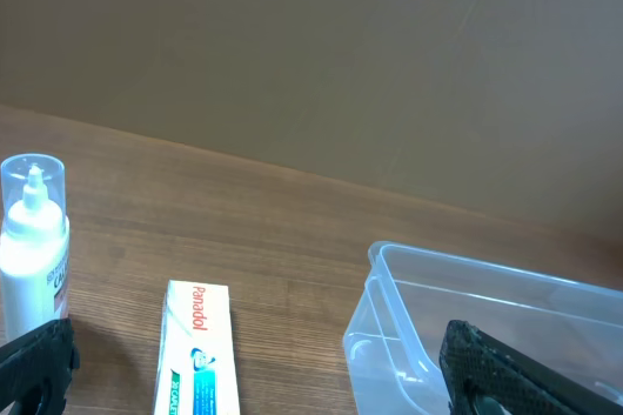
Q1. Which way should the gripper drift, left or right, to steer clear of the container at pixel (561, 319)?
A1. Left.

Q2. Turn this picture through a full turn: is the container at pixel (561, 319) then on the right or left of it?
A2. Right.

